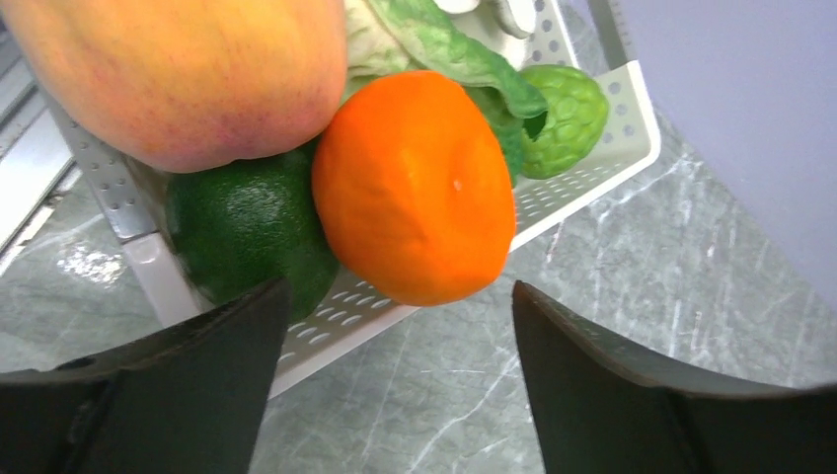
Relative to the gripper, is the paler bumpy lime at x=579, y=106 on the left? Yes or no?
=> No
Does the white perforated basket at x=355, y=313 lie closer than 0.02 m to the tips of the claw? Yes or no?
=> No
